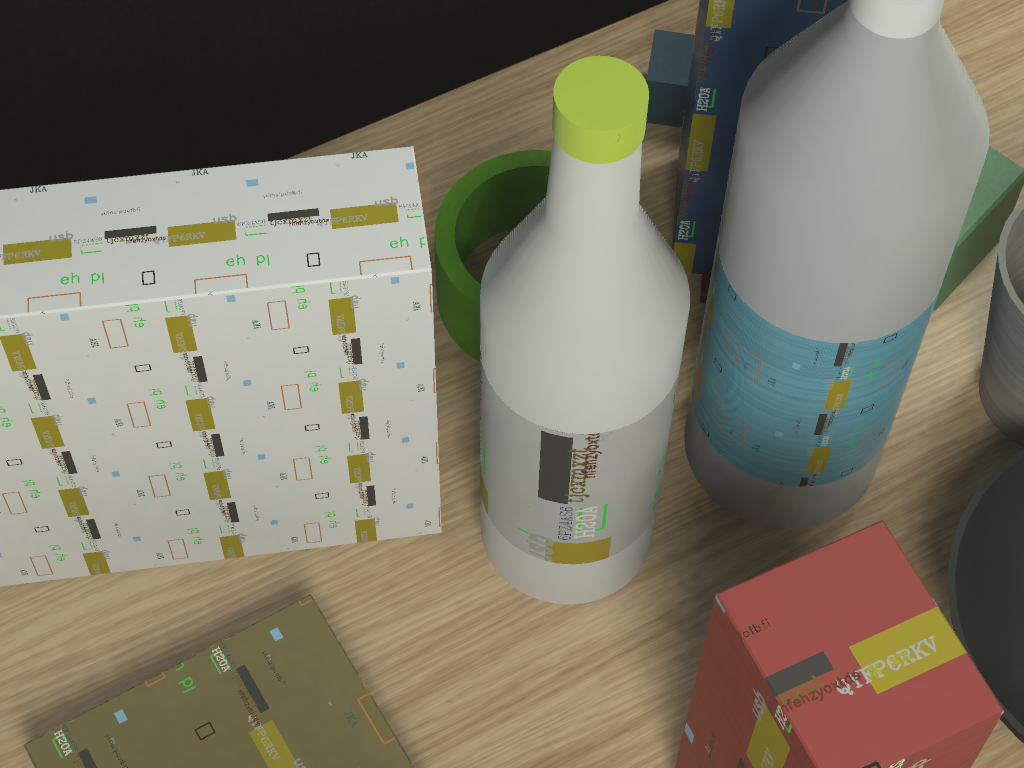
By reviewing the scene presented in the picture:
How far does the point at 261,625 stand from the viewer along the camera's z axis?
0.841 m

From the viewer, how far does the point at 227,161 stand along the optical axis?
4.851 ft

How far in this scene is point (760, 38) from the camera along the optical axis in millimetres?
819

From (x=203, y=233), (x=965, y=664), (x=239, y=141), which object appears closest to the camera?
(x=965, y=664)

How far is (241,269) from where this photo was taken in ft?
2.352

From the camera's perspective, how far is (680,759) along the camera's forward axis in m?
0.811

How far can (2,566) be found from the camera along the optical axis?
2.835 feet

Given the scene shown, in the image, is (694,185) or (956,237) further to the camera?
(694,185)

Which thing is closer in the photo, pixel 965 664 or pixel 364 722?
pixel 965 664

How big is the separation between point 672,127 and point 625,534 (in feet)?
0.852

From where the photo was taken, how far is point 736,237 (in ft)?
2.480

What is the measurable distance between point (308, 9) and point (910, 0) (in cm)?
79.9

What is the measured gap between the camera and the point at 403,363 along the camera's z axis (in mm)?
769

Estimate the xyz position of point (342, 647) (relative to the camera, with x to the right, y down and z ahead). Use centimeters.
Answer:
(-6.9, 10.8, 83.7)

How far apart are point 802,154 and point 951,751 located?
0.206 meters

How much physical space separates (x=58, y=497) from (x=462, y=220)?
232 millimetres

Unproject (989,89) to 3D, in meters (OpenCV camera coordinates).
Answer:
(0.240, -0.148, 1.027)

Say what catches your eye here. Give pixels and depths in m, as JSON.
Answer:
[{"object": "bottle", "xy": [580, 355], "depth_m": 0.712}]
